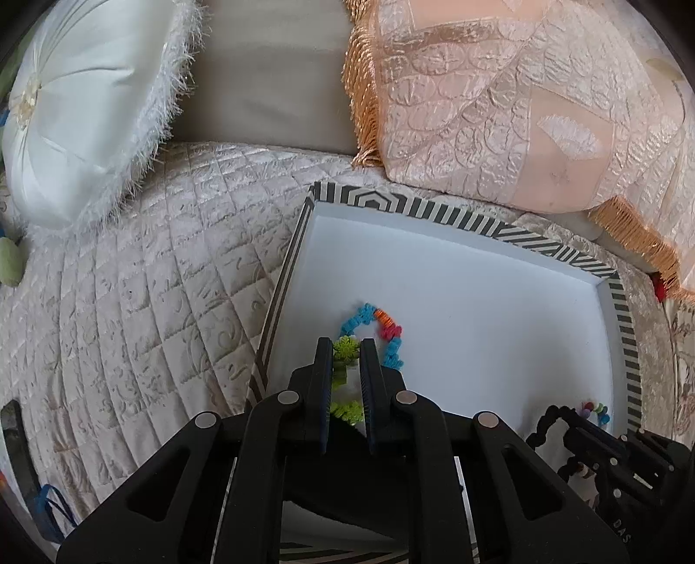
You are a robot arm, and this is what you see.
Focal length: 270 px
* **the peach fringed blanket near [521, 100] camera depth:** 6.3 inches.
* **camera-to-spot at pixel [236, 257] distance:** 7.5 inches.
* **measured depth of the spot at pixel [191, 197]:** 8.6 inches.
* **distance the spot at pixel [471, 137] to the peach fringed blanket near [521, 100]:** 2.7 inches.
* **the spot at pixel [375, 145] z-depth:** 9.7 inches.
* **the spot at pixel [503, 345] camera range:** 6.6 inches.
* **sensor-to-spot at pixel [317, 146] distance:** 11.3 inches.
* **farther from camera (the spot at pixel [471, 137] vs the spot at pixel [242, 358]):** The spot at pixel [471, 137].
